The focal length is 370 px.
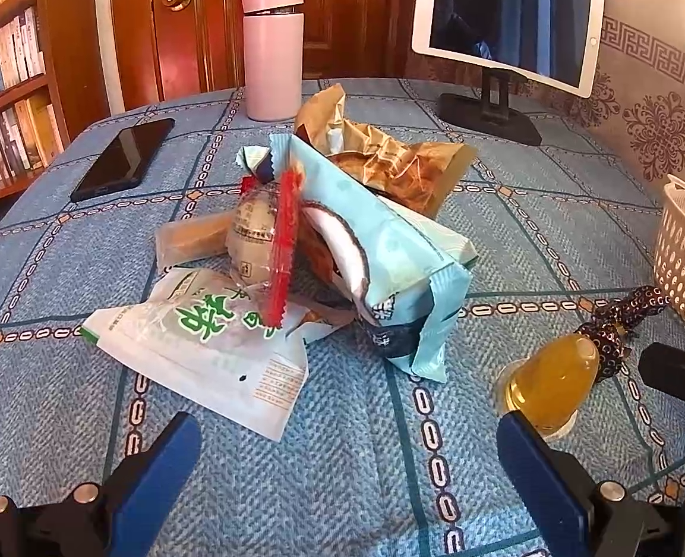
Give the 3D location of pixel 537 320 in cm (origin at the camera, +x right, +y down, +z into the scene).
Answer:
(10.8, 2.1, 18.2)

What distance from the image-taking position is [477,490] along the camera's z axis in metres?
0.117

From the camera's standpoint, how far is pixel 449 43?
350 millimetres

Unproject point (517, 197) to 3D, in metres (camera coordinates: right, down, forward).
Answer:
(0.147, -0.071, 0.280)

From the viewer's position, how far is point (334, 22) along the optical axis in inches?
31.05

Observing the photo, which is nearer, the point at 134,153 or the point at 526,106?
the point at 134,153

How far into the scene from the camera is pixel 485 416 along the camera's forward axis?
140mm

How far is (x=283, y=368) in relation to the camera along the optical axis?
0.450 feet

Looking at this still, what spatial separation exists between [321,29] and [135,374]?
961mm

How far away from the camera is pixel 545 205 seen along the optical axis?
276 millimetres

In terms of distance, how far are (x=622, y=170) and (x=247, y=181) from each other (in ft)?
1.565

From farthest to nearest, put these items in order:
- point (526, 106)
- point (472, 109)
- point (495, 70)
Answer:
point (526, 106)
point (472, 109)
point (495, 70)

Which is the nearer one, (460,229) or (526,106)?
(460,229)

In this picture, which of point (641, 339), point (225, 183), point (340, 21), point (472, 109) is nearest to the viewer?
point (641, 339)

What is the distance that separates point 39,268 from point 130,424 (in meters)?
0.165

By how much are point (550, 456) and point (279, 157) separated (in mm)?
148

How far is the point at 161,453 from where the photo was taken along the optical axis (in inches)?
3.07

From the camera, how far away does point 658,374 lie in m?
0.102

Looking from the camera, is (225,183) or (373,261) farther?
(225,183)

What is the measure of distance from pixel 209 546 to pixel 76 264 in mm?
200

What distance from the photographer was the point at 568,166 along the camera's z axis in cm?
35.6

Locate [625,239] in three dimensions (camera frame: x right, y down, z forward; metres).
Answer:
(0.250, -0.041, 0.253)

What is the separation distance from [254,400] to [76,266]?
0.172 meters
